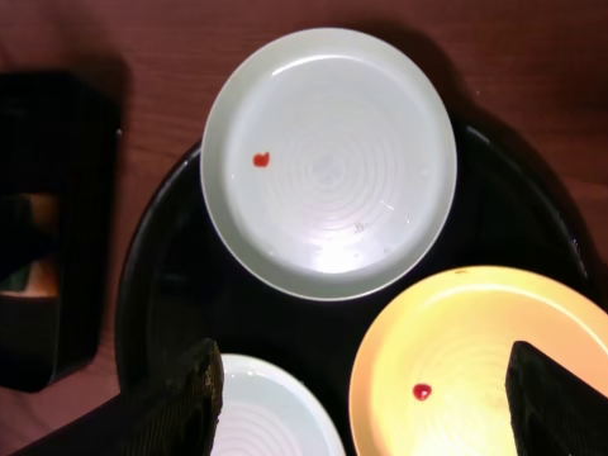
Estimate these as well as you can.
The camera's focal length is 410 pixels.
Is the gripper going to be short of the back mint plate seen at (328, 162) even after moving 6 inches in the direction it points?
Yes.
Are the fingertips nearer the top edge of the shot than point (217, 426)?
Yes.
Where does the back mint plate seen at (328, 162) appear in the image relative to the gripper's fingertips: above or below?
Above.
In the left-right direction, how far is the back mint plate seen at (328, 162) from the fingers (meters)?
left 0.024
